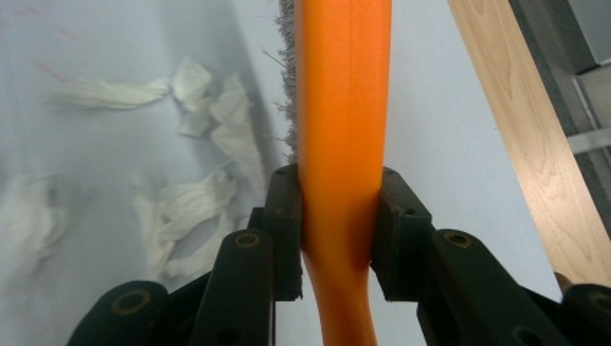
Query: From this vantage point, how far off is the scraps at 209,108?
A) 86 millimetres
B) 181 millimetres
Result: B
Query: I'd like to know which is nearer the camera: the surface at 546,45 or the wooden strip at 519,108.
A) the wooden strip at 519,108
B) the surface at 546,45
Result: A
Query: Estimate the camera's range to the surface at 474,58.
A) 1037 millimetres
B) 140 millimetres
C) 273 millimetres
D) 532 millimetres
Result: C
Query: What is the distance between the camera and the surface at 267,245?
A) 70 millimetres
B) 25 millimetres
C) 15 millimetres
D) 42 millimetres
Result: A
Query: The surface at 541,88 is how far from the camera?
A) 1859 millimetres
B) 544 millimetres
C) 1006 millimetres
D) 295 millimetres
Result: D
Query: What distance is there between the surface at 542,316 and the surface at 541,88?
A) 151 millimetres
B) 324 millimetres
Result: B
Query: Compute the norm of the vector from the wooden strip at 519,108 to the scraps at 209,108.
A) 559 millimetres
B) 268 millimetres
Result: B
